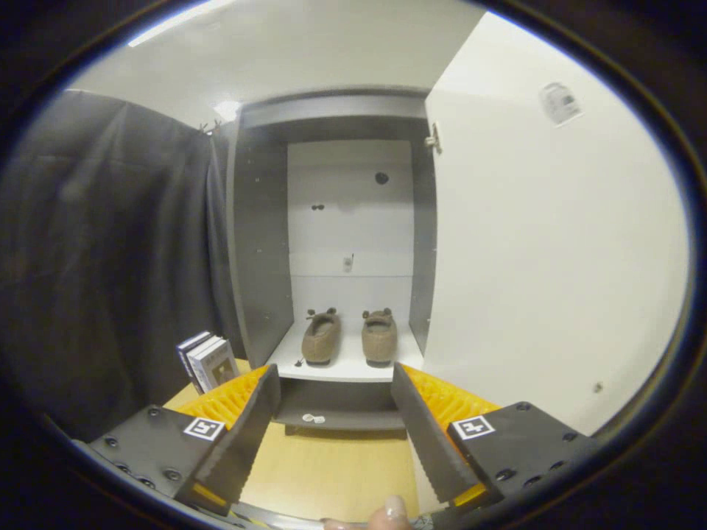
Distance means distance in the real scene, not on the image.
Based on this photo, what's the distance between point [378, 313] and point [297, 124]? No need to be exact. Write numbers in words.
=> fifty-nine centimetres
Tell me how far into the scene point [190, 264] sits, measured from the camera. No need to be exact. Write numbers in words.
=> eighty-four centimetres
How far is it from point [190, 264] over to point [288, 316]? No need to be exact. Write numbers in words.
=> fifty-five centimetres
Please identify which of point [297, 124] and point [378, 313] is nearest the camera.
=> point [297, 124]
